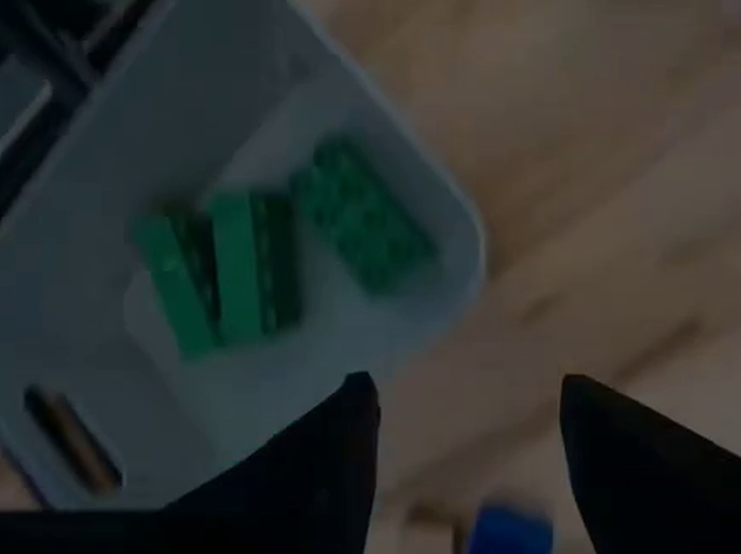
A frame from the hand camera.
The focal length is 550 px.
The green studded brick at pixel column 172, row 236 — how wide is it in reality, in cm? About 2.6 centimeters.
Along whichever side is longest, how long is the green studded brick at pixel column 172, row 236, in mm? About 61 millimeters.
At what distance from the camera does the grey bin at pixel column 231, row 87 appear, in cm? About 22.1 centimeters.
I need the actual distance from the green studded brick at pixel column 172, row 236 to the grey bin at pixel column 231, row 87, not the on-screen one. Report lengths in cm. About 6.8 centimeters.
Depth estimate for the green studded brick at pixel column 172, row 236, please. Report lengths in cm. About 23.6 centimeters.
